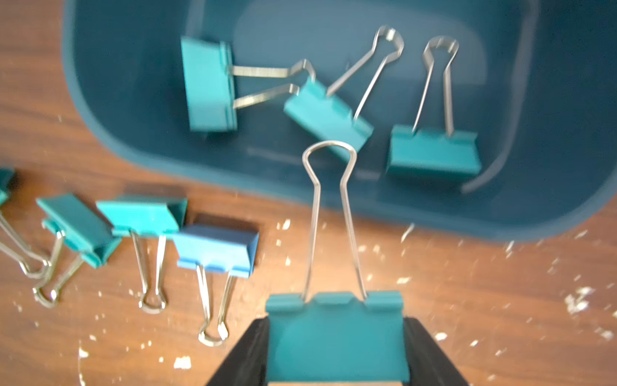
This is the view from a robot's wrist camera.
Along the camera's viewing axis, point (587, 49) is 11.2 centimeters out.
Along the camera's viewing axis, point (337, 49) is 16.8 centimeters out.
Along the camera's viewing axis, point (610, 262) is 15.4 centimeters out.
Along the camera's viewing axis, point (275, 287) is 18.0 centimeters out.
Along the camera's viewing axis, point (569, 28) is 12.4 centimeters out.
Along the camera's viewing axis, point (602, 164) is 9.7 centimeters out.
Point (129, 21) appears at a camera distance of 14.1 centimeters.
